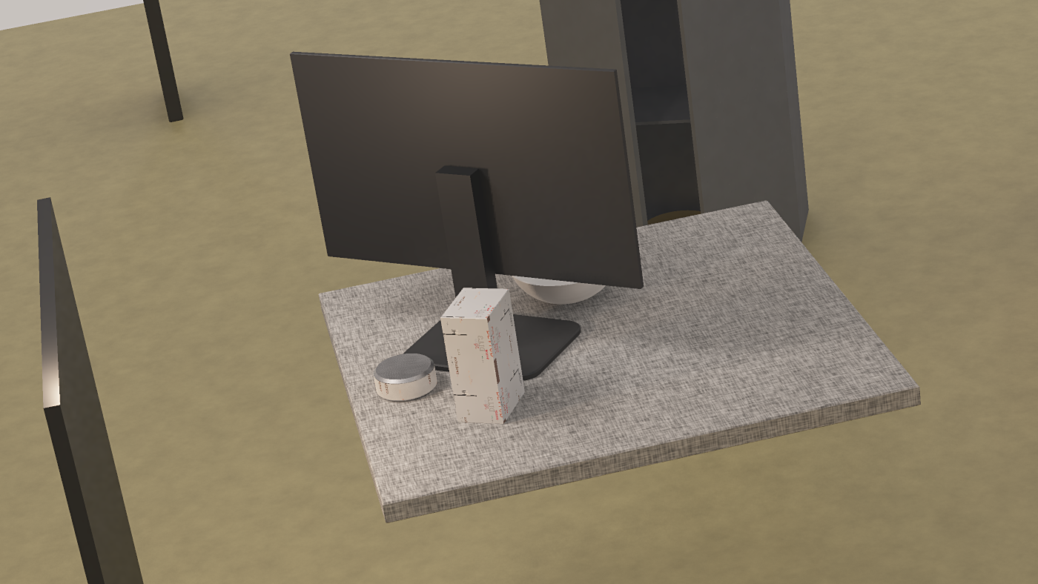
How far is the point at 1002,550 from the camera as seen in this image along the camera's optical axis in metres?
3.996

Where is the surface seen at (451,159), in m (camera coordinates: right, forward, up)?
(-0.092, 3.184, 0.181)

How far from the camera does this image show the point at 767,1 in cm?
492.7

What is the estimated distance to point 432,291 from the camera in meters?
3.497

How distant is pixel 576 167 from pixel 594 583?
119.7cm

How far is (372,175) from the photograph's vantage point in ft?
10.704

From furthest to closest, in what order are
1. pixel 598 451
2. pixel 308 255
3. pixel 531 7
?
pixel 531 7, pixel 308 255, pixel 598 451

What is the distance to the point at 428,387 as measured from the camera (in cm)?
319.0

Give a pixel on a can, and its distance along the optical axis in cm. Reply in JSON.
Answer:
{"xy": [405, 377], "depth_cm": 317.4}

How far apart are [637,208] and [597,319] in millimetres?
1749

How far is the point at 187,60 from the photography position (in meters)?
6.995

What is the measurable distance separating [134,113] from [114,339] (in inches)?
59.56

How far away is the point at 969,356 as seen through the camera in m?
4.643

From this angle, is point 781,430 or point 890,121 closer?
point 781,430

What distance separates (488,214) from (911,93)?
2.980 meters

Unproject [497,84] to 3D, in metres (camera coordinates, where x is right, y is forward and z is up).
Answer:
(-0.029, 3.092, 0.275)

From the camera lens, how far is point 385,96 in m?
3.191

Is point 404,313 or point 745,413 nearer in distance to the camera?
point 745,413
